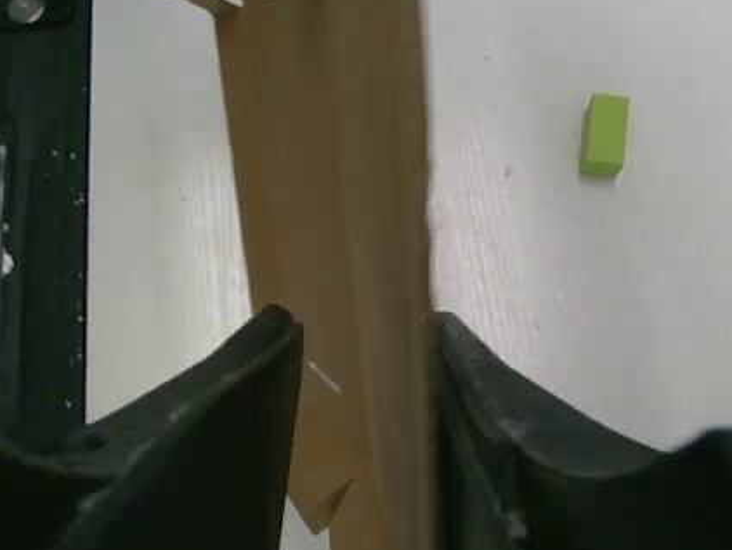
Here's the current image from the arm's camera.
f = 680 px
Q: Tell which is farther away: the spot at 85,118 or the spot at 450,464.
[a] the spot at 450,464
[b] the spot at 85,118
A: b
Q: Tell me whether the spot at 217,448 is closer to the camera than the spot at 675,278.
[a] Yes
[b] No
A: a
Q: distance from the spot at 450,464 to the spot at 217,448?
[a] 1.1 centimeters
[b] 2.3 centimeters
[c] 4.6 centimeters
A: c
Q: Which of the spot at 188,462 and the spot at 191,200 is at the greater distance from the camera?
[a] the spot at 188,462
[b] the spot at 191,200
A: b
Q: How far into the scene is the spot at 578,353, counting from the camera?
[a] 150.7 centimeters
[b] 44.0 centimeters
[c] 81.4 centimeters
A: b
